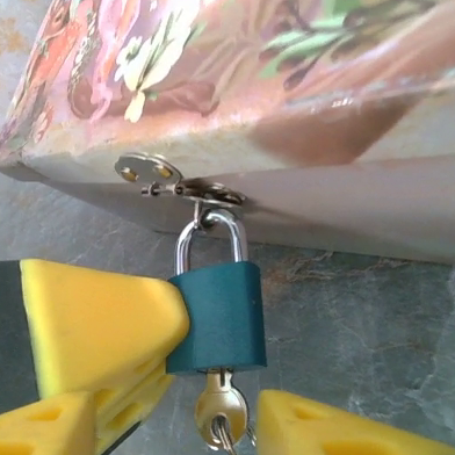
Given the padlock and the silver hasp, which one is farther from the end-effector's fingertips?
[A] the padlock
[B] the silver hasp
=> [B]
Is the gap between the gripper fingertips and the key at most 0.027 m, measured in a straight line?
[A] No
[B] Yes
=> [B]
